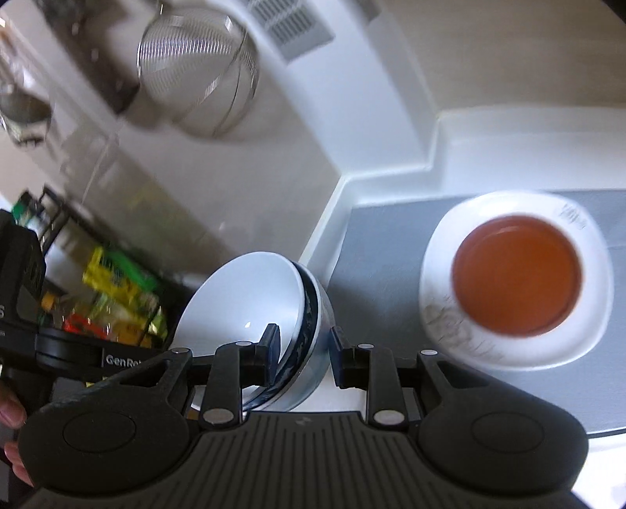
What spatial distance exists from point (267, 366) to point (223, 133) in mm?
278

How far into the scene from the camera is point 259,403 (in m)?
0.130

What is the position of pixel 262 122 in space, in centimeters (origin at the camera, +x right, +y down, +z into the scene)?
(-5.2, -17.6, 33.6)

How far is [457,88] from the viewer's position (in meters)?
0.366

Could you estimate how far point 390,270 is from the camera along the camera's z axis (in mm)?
360

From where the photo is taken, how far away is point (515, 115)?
13.22 inches

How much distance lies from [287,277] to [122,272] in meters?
0.459

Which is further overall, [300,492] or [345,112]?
[345,112]

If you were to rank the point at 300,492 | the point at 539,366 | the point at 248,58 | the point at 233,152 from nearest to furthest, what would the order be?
the point at 300,492 → the point at 539,366 → the point at 248,58 → the point at 233,152

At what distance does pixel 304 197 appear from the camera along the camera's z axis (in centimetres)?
40.2

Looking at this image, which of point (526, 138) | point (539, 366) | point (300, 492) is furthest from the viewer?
point (526, 138)

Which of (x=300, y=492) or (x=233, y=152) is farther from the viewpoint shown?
(x=233, y=152)

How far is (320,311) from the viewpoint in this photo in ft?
0.486

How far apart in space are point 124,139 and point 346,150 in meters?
0.309

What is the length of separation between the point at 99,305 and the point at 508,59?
85.2 cm

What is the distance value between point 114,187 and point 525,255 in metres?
0.499

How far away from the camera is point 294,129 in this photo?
379 millimetres

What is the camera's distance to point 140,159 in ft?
0.762

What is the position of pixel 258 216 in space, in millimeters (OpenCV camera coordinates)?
(-54, -54, 345)

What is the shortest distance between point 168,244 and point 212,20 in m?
0.326

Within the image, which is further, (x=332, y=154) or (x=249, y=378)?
(x=332, y=154)

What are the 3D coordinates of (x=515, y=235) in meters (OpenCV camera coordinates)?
(0.243, -0.031, 0.269)

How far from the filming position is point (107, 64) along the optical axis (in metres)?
0.170
